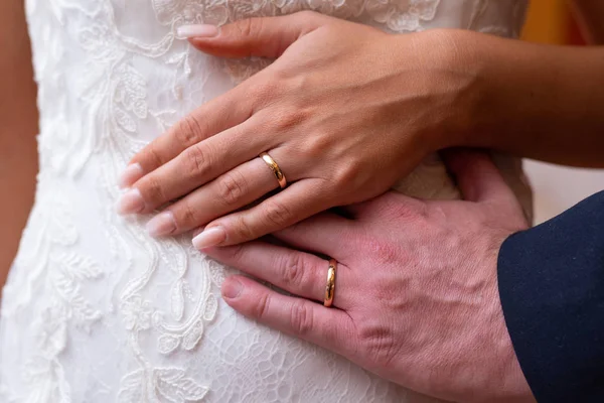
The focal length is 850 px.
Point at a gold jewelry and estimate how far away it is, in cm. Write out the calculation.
Pixel: (330, 283)
Edges: (327, 306), (333, 259)
Span in pixels = sqrt((333 - 327)**2 + (306 - 259)**2) = 47 px
True span ~ 2.1 cm
Distance = focal length * true span / span in pixels = 850 * 2.1 / 47 = 38.0 cm
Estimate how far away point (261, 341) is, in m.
0.376
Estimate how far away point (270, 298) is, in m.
0.373
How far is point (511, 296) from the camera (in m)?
0.353
